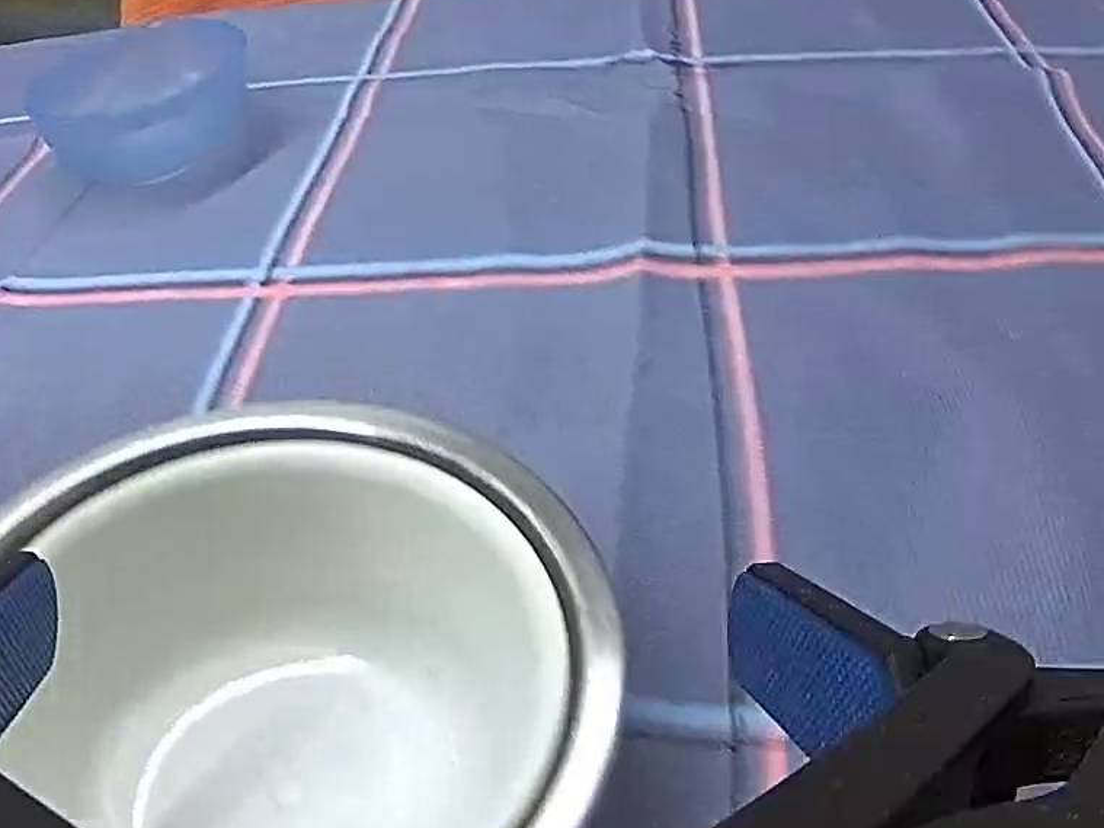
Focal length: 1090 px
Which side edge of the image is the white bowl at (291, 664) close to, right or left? Left.
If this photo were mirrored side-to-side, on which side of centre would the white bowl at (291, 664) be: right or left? Right.
